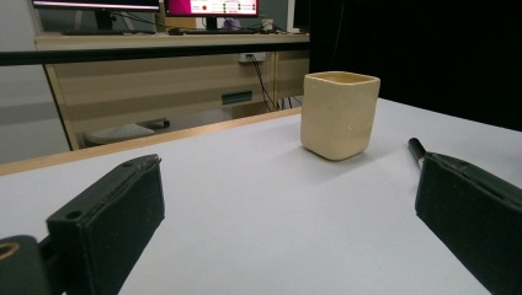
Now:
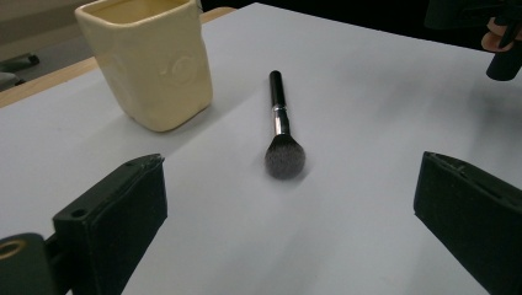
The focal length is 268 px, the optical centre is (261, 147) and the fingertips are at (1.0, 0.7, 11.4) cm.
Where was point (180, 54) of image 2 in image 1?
[364, 109]
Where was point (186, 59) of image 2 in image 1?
[366, 113]
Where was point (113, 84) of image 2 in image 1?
[310, 122]
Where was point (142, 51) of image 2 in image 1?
[349, 100]
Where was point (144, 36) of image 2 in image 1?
[355, 92]
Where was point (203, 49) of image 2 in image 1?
[374, 111]
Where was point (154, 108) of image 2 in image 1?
[337, 140]
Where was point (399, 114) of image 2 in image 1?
out of view
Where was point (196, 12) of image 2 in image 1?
[378, 87]
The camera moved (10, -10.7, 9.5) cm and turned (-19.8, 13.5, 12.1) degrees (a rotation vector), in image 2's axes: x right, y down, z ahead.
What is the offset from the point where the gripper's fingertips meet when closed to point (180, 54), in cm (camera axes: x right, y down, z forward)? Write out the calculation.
In image 1: (364, 109)
Lens distortion: small
Without the rotation = (364, 109) rotated by (19.8, -13.5, -12.1) degrees = (284, -5)
Parallax in x = 284 - 180 = 104 px
Pixels from centre = 284 - 261 = 23 px
Depth = (focal length * move right - pixels from centre * move ahead) / parallax = (268 * 10 - 23 * 9.5) / 104 = (2680 - 218.5) / 104 = 2461.5 / 104 = 23.7 cm
Right of the camera = (x - centre x) * depth / focal length = (180 - 261) * 23.7 / 268 = -7.2 cm
Down from the camera = (y - centre y) * depth / focal length = (54 - 147) * 23.7 / 268 = -8.2 cm
Offset = (right, down, depth) - fingertips = (-7.2, -8.2, 23.7) - (1.0, 0.7, 11.4) = (-8.2, -8.9, 12.3) cm
Between the fingers? no
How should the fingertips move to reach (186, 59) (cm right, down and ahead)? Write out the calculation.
In image 1: (366, 113)
Lens distortion: small
Without the rotation = (366, 113) rotated by (19.8, -13.5, -12.1) degrees = (286, -1)
Parallax in x = 286 - 186 = 100 px
Pixels from centre = 286 - 261 = 25 px
Depth = (focal length * move right - pixels from centre * move ahead) / parallax = (268 * 10 - 25 * 9.5) / 100 = (2680 - 237.5) / 100 = 2442.5 / 100 = 24.4 cm
Right of the camera = (x - centre x) * depth / focal length = (186 - 261) * 24.4 / 268 = -6.8 cm
Down from the camera = (y - centre y) * depth / focal length = (59 - 147) * 24.4 / 268 = -8.0 cm
Offset = (right, down, depth) - fingertips = (-6.8, -8.0, 24.4) - (1.0, 0.7, 11.4) = (-7.8, -8.7, 13.0) cm
Between the fingers? no
